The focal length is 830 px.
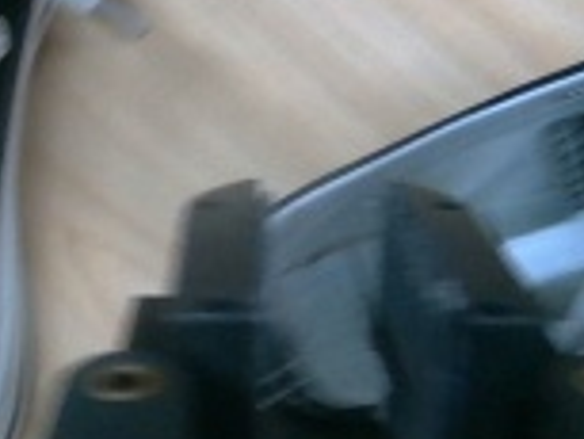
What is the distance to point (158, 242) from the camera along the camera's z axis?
0.201m

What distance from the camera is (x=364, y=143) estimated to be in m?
0.209

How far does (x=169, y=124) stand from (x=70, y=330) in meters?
0.058

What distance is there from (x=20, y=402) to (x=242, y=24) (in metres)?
0.111

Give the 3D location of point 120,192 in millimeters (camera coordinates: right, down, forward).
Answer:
(-43, -7, 205)

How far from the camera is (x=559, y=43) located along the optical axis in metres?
0.217

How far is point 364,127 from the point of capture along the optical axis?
21.0 cm

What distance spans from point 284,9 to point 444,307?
0.156 metres

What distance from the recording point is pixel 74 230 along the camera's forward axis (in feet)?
0.663

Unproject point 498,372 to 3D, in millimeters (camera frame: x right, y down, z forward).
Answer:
(19, 14, 78)

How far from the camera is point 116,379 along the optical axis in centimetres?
7.4

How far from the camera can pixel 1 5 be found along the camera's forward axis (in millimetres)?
176

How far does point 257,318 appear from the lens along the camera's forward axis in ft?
0.261

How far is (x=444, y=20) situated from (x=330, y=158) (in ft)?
0.162

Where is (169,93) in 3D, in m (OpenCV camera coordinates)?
(-0.032, -0.033, 0.214)

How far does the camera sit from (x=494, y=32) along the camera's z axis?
219mm
